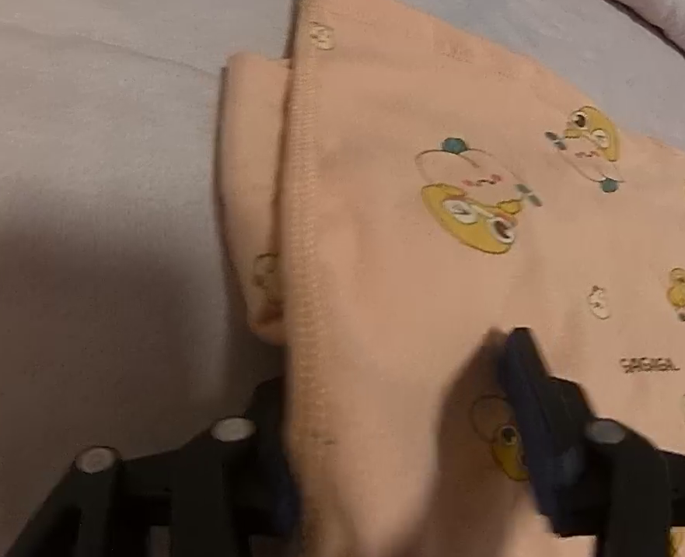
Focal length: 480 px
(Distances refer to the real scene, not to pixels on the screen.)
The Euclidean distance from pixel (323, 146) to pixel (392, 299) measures 4.3 centimetres.
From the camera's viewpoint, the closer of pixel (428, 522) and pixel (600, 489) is pixel (600, 489).
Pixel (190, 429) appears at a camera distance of 9.4 centimetres.
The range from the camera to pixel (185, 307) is 10.2 centimetres.
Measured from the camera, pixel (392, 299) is 11.4 centimetres away.
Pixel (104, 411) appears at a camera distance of 8.8 centimetres.
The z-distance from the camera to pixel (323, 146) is 12.3 centimetres.
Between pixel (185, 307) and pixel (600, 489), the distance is 8.9 centimetres.
